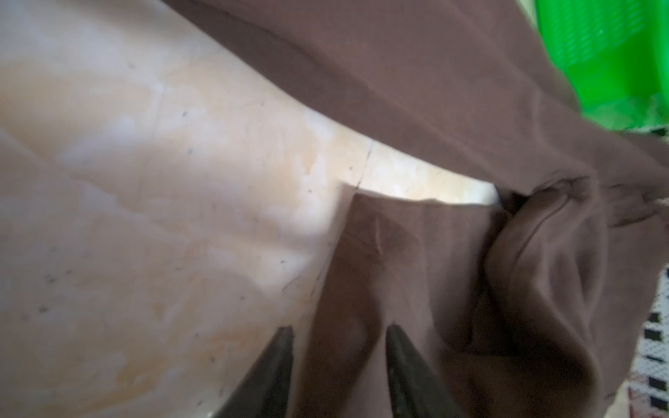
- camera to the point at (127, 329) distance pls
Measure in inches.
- 3.2 inches
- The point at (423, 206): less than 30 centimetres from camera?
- Yep
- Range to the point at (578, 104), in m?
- 0.297 metres
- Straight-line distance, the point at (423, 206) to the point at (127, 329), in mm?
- 156 millimetres
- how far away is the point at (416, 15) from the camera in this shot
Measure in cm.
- 13.8 centimetres
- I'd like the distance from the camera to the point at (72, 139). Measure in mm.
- 77 millimetres
